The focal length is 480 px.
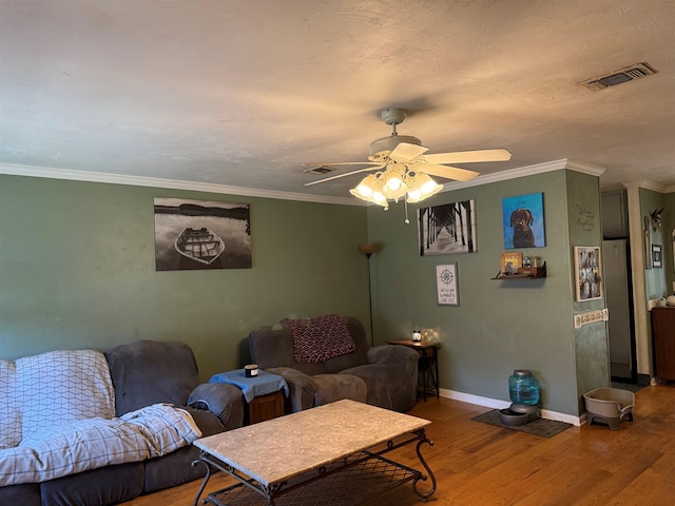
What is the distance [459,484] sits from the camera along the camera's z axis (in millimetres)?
3174

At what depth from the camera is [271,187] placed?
500cm

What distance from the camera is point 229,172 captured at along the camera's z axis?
425 centimetres

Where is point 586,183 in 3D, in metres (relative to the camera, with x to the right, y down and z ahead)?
(2.38, -0.66, 4.59)

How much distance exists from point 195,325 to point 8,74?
297 cm

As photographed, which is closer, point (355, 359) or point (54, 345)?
point (54, 345)

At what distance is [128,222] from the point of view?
434 cm

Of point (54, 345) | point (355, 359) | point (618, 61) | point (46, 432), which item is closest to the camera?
point (618, 61)

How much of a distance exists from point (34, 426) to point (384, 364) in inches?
122

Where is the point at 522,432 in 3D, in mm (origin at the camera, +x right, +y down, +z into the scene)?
(1580, 1535, 4113)

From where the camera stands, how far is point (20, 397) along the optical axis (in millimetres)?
3469

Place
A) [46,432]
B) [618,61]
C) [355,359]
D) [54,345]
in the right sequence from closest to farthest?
[618,61], [46,432], [54,345], [355,359]

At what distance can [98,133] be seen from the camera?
300cm

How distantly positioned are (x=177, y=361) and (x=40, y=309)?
1153mm

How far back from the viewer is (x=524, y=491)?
3.04 meters

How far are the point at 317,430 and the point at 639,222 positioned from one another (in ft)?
15.4

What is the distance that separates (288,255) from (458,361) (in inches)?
86.2

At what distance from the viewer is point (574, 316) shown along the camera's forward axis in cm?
431

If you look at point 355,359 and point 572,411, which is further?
point 355,359

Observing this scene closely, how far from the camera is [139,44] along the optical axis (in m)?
1.87

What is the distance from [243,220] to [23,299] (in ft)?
6.72

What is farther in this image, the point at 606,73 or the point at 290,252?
the point at 290,252

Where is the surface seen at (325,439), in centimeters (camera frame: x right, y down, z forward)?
(-7, 107, 278)
